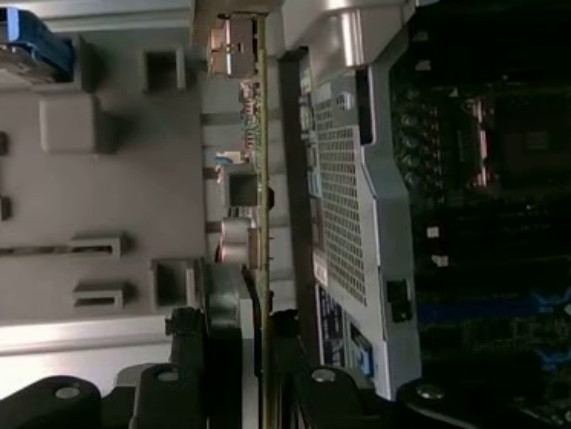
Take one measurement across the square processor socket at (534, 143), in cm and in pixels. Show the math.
Real size ≈ 6.9 cm
Edges: (530, 91), (538, 187)
Size in pixels = √((538 − 530)² + (187 − 91)²) = 96 px
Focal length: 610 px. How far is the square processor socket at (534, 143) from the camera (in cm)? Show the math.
Depth = focal length × real size / size in pixels = 610 × 6.9 / 96 = 43.8 cm
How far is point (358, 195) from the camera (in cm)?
30.1
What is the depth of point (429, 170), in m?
0.43
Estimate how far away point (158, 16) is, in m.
0.45
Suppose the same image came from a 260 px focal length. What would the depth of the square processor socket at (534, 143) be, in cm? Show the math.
Depth = focal length × real size / size in pixels = 260 × 6.9 / 96 = 18.7 cm
